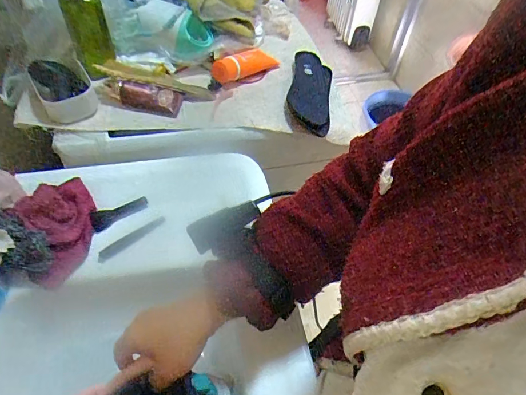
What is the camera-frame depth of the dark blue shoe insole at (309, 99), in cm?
69.8
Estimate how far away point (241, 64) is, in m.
0.666
